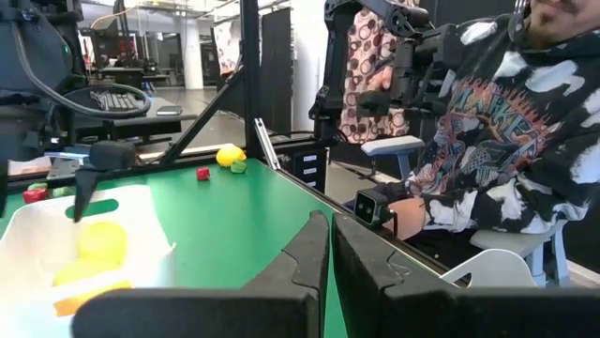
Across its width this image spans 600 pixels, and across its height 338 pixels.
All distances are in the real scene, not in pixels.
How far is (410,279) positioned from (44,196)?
0.70 meters

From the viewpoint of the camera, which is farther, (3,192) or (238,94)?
(238,94)

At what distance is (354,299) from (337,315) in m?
0.27

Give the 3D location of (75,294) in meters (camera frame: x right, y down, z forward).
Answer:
(-0.177, 0.095, 0.233)

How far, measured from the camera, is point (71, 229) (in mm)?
378

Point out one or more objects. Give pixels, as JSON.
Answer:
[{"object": "seated person", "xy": [487, 141]}]

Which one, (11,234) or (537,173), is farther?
(537,173)

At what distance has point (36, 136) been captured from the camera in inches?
10.96

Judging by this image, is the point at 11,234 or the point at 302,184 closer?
the point at 11,234

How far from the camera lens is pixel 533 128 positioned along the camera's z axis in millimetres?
473

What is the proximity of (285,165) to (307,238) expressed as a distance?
0.82 m

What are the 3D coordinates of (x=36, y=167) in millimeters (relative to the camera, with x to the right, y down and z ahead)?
(-600, -10, 676)

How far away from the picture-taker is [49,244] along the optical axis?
1.186 feet

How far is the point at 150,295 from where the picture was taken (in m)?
0.04

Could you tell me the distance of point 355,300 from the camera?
7.5 centimetres

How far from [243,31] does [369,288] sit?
2.526ft

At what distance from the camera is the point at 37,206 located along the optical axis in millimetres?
356

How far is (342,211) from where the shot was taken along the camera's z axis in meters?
0.53
